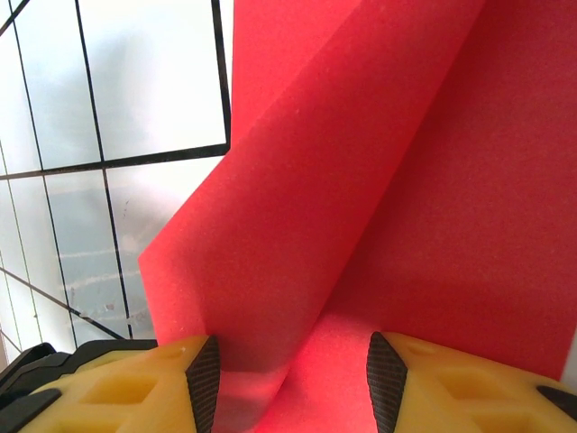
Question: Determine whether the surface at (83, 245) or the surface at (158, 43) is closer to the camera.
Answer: the surface at (158, 43)

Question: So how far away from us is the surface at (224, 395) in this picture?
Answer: 0.106 meters

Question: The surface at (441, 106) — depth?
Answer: 0.071 meters

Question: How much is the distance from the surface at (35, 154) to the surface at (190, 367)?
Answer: 0.249 meters

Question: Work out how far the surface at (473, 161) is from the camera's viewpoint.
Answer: 0.070 meters

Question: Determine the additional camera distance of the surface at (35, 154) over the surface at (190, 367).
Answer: 0.176 meters

